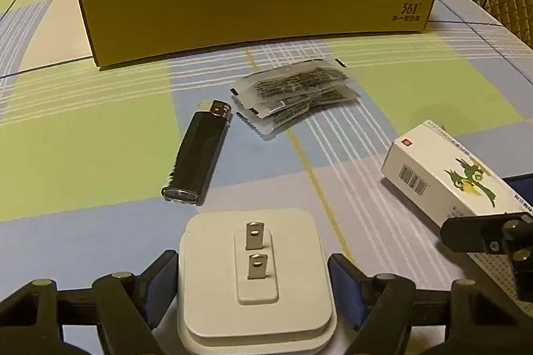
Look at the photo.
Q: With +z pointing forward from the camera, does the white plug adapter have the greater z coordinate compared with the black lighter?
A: no
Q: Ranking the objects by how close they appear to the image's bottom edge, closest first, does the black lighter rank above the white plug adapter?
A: no
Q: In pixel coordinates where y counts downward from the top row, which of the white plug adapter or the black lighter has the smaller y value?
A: the black lighter
